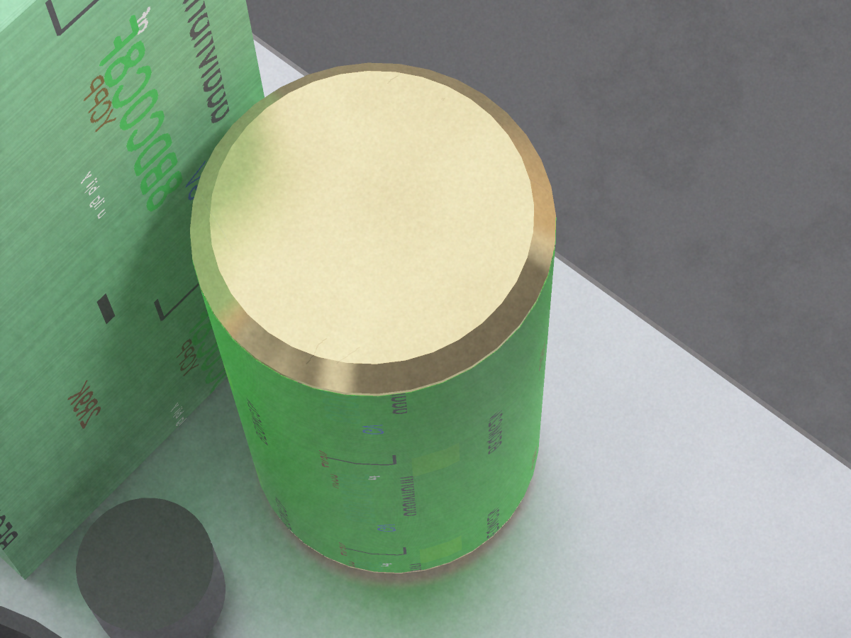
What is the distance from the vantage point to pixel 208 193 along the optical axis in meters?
0.374

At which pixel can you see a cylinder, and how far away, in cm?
(150, 572), 44.8 cm

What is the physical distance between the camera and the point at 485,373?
371mm

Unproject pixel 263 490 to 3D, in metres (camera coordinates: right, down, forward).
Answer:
(-0.037, 0.039, 0.472)

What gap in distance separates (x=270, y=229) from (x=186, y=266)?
0.062 m

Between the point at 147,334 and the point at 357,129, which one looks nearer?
the point at 357,129

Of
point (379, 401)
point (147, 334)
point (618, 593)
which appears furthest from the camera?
point (618, 593)

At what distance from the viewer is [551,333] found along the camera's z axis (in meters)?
0.493

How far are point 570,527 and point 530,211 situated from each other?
0.408ft

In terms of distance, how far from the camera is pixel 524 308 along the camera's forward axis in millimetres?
366

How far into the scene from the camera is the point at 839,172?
4.010 ft

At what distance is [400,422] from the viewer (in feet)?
1.233

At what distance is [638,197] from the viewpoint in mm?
1219

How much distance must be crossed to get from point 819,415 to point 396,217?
0.828m

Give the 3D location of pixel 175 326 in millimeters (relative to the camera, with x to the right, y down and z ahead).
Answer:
(-53, 2, 444)

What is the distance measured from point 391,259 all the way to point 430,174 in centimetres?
1.8

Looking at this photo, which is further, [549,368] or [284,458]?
[549,368]

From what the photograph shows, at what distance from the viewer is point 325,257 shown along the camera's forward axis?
0.368m
